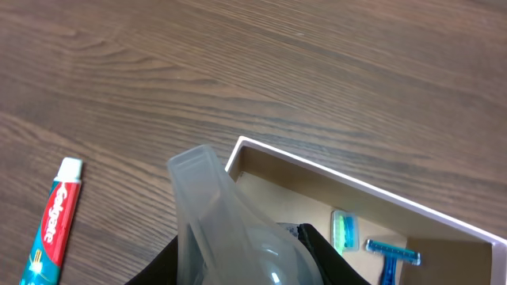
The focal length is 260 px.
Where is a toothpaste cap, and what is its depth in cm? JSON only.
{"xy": [69, 171], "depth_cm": 24.3}
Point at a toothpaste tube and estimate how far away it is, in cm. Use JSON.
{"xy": [59, 212], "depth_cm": 23.1}
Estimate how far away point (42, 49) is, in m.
0.302
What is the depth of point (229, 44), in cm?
31.9
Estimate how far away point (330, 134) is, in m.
0.289
